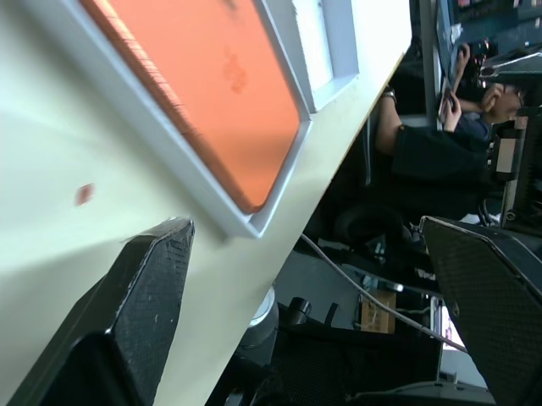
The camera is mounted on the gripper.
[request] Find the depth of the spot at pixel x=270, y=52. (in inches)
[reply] 7.5 inches
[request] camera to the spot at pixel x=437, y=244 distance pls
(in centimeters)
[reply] 9.5 centimeters
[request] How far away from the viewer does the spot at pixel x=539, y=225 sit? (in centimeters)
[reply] 18.4 centimeters
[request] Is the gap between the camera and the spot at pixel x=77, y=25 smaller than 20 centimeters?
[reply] yes
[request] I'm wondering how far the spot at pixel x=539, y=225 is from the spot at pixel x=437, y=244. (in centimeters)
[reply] 13.6 centimeters
